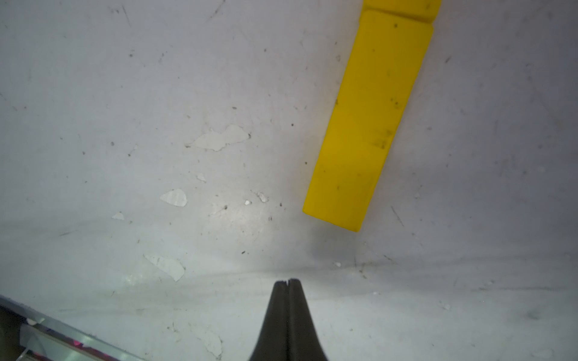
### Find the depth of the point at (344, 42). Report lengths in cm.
10.4 cm

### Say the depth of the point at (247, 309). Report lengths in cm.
13.4 cm

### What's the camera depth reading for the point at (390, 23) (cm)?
8.9 cm

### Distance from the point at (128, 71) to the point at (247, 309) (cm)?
15.8 cm

